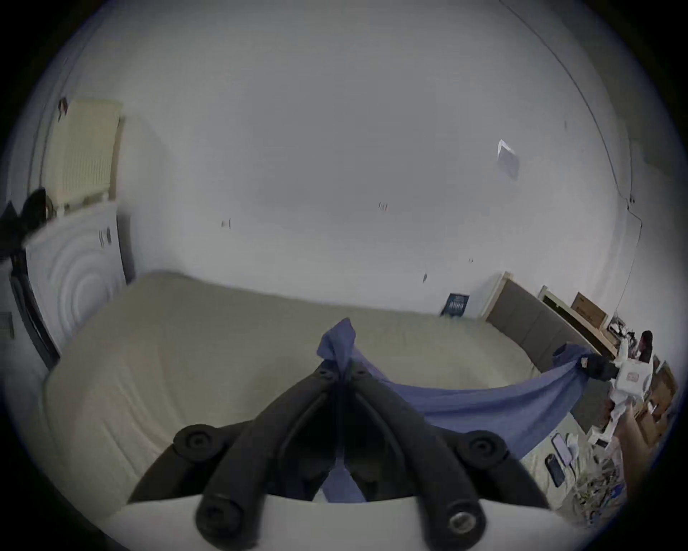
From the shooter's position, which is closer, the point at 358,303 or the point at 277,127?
the point at 277,127

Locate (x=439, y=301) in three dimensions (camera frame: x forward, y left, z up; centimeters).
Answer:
(107.3, -54.2, -14.3)

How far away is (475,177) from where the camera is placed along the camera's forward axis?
0.787 metres

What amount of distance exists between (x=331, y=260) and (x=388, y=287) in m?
0.315

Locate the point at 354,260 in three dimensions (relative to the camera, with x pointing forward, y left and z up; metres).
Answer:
(0.902, -0.047, 0.070)

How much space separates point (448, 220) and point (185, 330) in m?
1.161

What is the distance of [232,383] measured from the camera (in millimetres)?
423

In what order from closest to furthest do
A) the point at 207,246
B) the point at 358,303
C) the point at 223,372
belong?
1. the point at 223,372
2. the point at 207,246
3. the point at 358,303

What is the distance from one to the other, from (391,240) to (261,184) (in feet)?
1.984

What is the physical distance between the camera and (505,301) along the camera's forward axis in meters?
0.995

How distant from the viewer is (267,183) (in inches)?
28.14

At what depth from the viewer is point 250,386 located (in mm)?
437

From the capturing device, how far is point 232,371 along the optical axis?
0.458m

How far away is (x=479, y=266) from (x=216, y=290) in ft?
4.469

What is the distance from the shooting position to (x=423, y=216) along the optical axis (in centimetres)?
85.2

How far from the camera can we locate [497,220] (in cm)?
89.6

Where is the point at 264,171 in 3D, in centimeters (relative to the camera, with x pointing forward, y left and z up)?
(69.2, 31.2, 41.3)

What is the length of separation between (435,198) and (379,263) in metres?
0.399

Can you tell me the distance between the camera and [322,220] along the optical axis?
0.808 meters

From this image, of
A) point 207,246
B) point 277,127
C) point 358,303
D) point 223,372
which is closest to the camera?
point 223,372

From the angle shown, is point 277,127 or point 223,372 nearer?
point 223,372

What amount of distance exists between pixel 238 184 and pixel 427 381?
3.341 ft

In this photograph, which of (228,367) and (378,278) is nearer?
(228,367)
